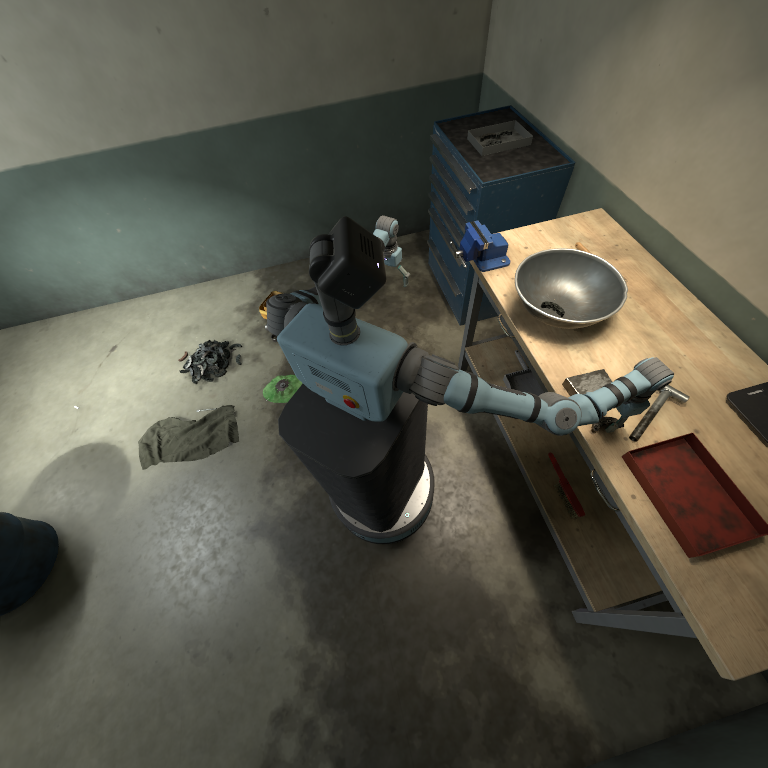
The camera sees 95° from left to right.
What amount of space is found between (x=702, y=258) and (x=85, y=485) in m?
3.08

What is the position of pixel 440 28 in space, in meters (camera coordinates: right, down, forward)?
(0.314, -1.978, 1.953)

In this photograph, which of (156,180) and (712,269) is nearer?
(712,269)

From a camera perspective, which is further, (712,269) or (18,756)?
(18,756)

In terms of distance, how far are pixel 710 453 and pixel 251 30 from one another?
264.8cm

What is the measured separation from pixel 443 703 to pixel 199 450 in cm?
172.3

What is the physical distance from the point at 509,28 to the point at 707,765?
124.53 inches

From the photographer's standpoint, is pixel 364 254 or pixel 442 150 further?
pixel 442 150

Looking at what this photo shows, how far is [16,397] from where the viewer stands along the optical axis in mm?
2386

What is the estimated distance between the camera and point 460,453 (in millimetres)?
1938

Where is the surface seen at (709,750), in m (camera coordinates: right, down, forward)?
(1.079, 1.215, 1.163)

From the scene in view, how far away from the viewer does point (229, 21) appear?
1731 mm

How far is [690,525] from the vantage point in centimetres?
86.4

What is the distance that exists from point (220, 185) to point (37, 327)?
6.193ft

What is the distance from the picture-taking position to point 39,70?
5.593 feet

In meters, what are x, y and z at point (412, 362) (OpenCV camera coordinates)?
(0.060, -0.045, 0.738)

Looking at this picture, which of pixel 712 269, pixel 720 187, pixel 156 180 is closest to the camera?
pixel 720 187

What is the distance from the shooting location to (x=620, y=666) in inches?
55.83

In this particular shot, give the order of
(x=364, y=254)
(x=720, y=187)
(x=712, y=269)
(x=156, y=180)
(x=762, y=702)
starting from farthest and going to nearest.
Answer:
(x=156, y=180), (x=762, y=702), (x=712, y=269), (x=720, y=187), (x=364, y=254)

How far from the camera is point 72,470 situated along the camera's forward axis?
2066 millimetres

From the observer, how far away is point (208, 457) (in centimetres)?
204.2

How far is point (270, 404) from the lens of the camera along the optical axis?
2200mm

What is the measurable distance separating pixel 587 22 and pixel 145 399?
9.705 feet
